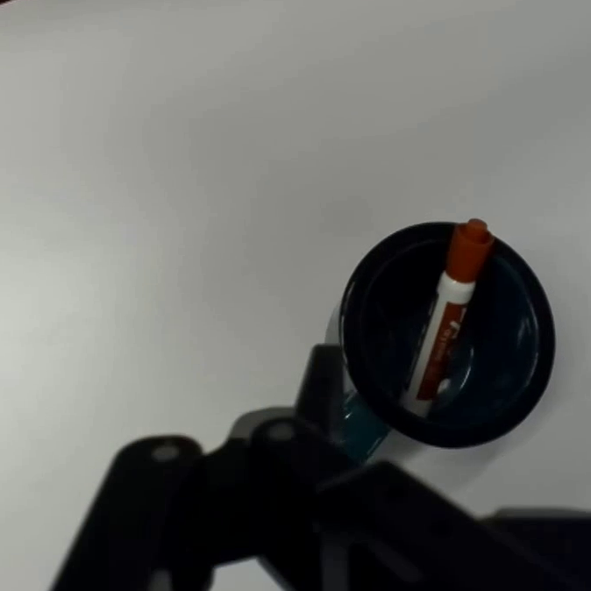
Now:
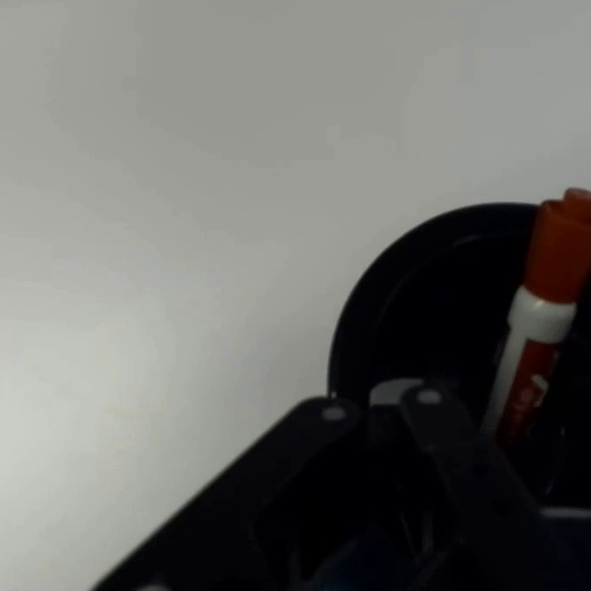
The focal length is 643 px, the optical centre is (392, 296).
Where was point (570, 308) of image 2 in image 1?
[471, 284]
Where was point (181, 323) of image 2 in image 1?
[221, 287]
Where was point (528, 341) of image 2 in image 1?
[448, 303]
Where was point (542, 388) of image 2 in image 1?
[456, 328]
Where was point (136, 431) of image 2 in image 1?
[199, 359]
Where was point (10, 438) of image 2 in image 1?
[119, 367]
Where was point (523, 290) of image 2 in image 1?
[445, 274]
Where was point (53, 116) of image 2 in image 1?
[111, 137]
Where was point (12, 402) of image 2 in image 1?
[116, 344]
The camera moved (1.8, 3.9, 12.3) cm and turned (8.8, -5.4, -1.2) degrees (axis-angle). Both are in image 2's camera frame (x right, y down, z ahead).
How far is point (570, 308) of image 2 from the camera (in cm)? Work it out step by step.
Same point in image 1: (471, 284)
Lens distortion: small
Corrected for the turn = (471, 284) rotated by (-8.8, 5.4, 1.2) degrees = (534, 386)
Parallax in y = 386 - 308 = 78 px
Pixels from centre = 386 - 296 = 90 px
Depth = (focal length × move down - pixels from centre × move ahead) / parallax = (643 × 3.9 - 90 × 12.3) / 78 = (2507.7 - 1107) / 78 = 1400.7 / 78 = 18.0 cm
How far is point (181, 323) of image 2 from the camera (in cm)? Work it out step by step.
Same point in image 1: (221, 287)
Lens distortion: small
Corrected for the turn = (221, 287) rotated by (-8.8, 5.4, 1.2) degrees = (283, 383)
Parallax in x = 283 - 181 = 102 px
Pixels from centre = 283 - 392 = -109 px
Depth = (focal length × move right - pixels from centre × move ahead) / parallax = (643 × 1.8 - (-109) × 12.3) / 102 = (1157.4 - (-1340.7)) / 102 = 2498.1 / 102 = 24.5 cm
